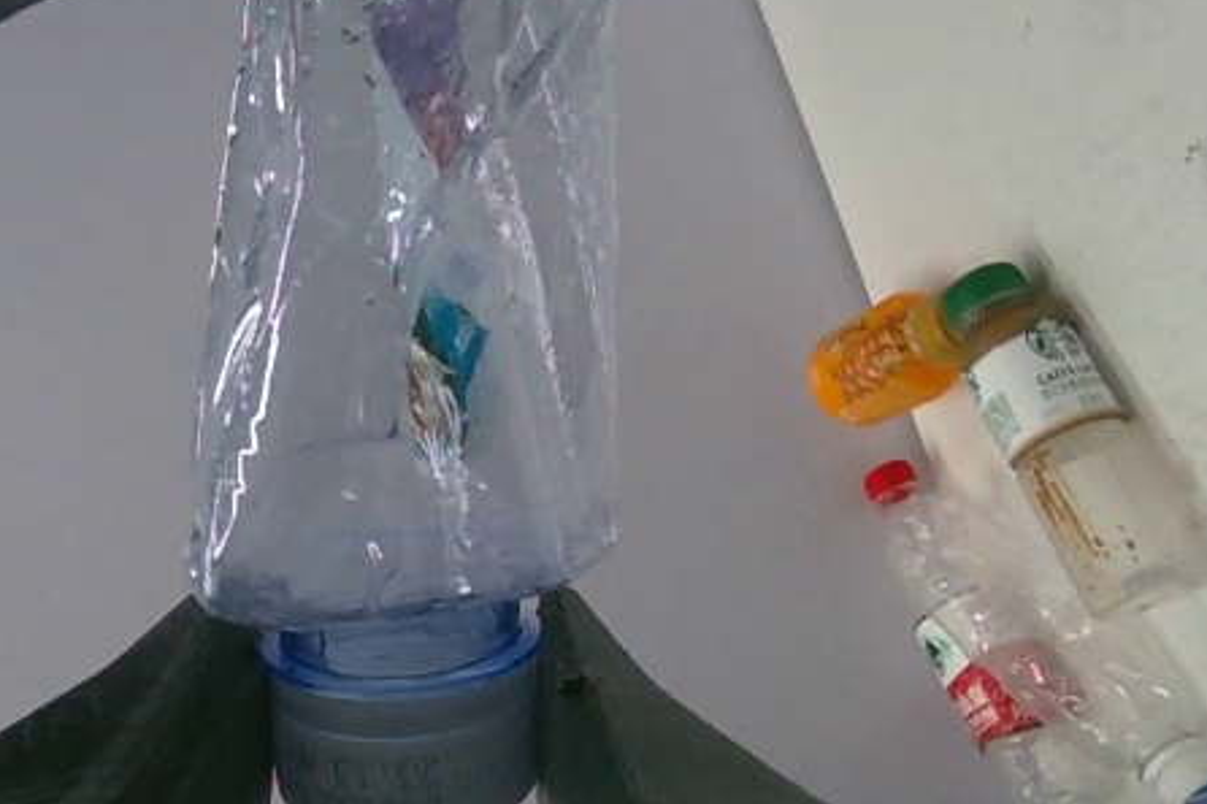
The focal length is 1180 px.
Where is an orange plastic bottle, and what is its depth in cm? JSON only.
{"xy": [883, 364], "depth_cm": 64.5}
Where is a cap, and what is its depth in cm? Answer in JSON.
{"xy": [1186, 772], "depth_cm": 51.4}
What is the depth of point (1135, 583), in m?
0.48
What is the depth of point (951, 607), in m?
0.68
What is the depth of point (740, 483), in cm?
76.3
